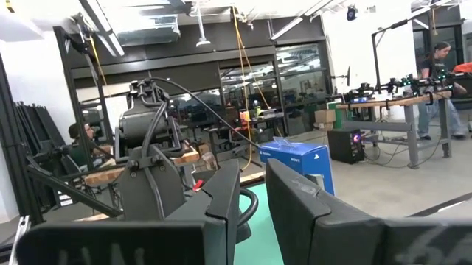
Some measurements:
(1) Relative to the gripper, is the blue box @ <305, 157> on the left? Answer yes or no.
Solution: No.
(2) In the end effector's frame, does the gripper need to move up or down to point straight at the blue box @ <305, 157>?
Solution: Down.
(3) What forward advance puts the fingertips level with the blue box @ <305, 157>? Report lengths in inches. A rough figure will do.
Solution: 12 inches.
